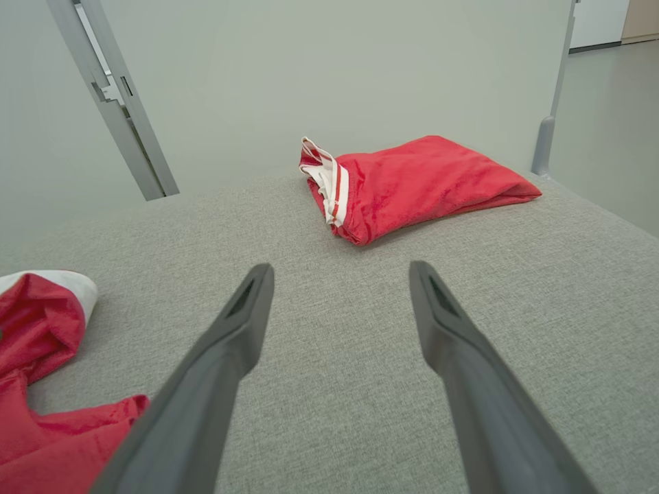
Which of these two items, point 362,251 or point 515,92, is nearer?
point 362,251

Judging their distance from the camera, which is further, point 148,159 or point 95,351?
point 148,159

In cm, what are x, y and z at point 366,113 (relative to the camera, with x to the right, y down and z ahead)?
(8.4, -30.6, 77.6)

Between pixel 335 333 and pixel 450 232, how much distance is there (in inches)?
5.67

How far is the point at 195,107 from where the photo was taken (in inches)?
26.86

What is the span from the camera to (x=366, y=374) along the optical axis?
20.5cm

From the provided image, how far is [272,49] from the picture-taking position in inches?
26.00

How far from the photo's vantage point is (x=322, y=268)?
27.8 cm

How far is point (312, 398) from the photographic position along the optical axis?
0.648ft

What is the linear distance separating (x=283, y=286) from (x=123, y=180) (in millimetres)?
635

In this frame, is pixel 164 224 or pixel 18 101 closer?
pixel 164 224

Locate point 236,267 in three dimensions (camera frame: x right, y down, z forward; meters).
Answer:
(-0.080, 0.018, 0.292)

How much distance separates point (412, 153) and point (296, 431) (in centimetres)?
31.3

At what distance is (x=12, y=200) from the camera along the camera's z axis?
683 millimetres

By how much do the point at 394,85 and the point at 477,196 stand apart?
54.2cm

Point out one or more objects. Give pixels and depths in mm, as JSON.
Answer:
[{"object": "crumpled garment", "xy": [20, 356], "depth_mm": 208}]

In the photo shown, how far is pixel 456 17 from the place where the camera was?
71.1 cm

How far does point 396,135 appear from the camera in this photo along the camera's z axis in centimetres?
82.3
